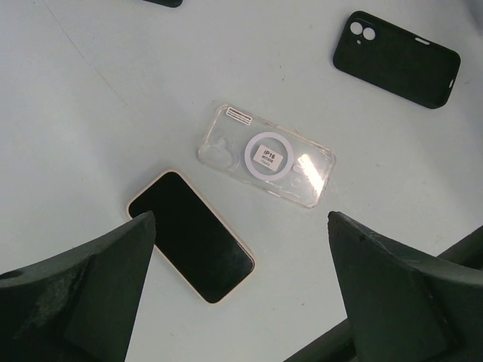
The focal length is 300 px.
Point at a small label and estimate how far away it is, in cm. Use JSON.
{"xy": [267, 157], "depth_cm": 33.8}
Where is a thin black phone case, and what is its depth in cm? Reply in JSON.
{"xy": [411, 67], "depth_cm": 36.1}
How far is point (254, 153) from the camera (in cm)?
33.8
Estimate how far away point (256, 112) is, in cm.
34.8
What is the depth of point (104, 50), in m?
0.335
